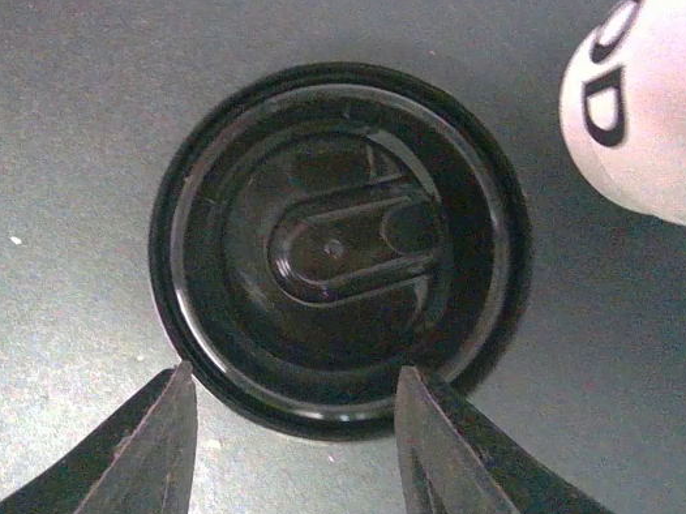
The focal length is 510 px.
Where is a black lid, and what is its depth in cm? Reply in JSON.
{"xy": [341, 241], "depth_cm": 13.5}
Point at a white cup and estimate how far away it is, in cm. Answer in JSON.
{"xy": [633, 82], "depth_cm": 10.9}
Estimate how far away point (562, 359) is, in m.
0.14
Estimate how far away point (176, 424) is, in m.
0.09
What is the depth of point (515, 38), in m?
0.14
